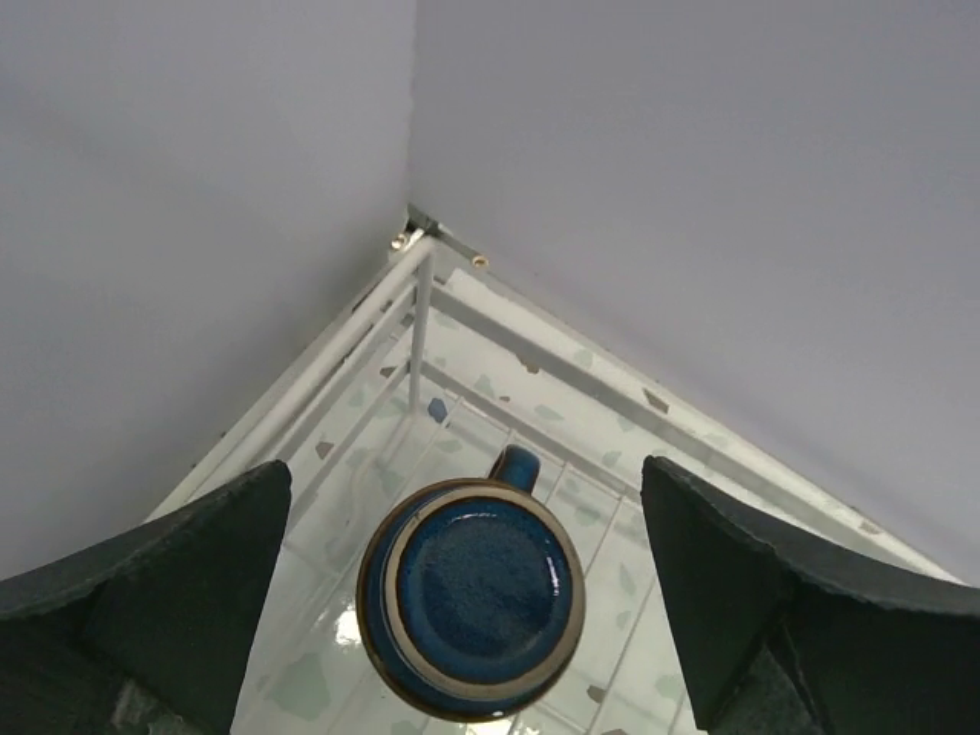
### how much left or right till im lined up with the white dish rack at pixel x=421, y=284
left: 18 millimeters

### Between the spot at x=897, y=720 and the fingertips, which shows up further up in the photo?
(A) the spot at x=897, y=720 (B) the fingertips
B

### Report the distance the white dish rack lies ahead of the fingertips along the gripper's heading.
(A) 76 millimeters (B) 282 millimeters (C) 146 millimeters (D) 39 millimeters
A

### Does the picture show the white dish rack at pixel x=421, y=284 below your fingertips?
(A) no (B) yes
A

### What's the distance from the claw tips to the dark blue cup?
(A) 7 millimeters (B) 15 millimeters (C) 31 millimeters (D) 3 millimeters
C

